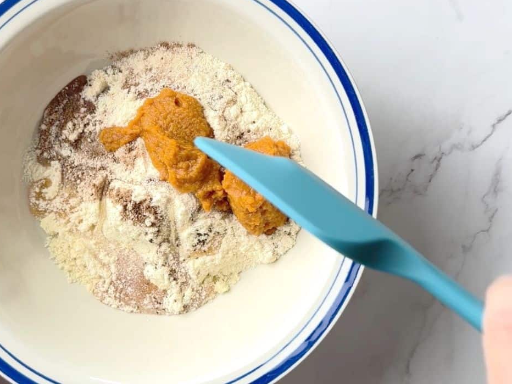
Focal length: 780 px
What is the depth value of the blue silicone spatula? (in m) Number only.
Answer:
0.385
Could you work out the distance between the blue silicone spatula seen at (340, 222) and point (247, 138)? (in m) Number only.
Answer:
0.147
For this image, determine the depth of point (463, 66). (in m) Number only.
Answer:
0.534
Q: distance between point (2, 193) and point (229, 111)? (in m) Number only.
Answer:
0.160
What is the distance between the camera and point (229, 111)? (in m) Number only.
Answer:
0.517
